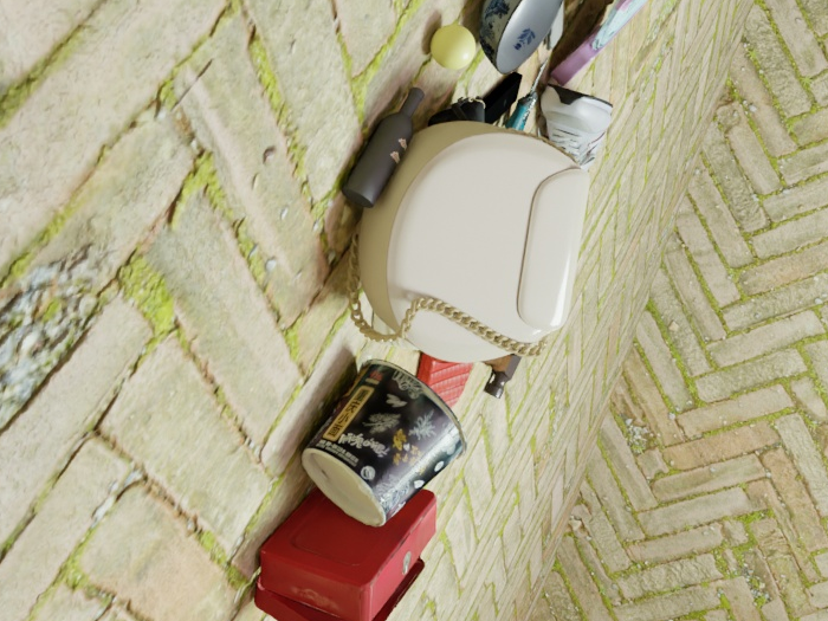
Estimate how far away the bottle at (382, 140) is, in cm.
92.1
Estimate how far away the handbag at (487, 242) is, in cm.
97.5
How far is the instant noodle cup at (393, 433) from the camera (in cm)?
105.7
